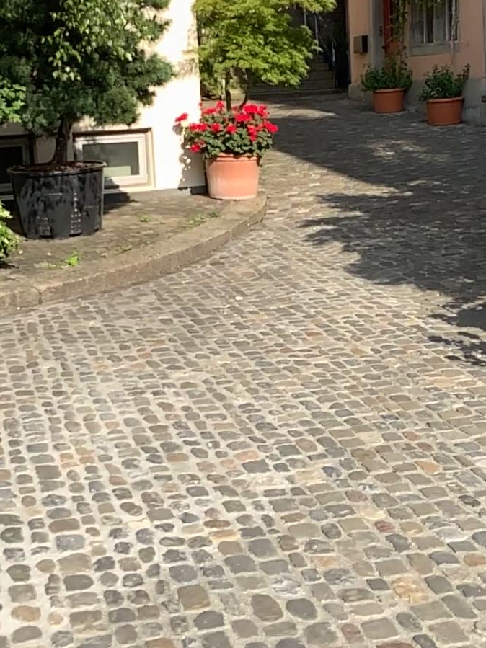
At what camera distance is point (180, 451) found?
14.4 ft

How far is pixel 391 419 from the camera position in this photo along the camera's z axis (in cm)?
463

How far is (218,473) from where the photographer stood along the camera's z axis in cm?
414

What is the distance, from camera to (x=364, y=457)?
13.9 ft

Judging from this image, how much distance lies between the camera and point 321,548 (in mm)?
3519

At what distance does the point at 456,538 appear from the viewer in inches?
140

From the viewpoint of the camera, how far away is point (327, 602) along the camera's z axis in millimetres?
3185
